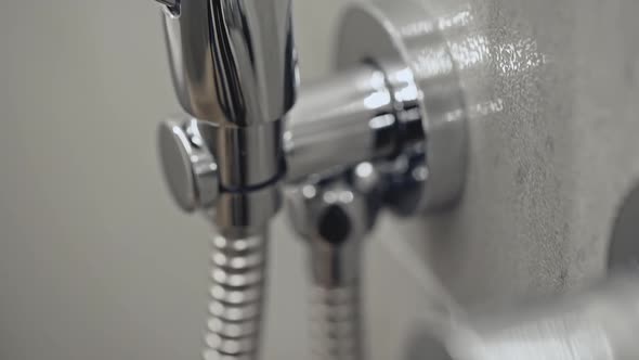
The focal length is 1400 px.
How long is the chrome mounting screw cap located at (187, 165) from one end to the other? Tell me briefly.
I'd say 24 millimetres.
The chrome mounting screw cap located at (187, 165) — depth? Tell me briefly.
About 355 millimetres from the camera.
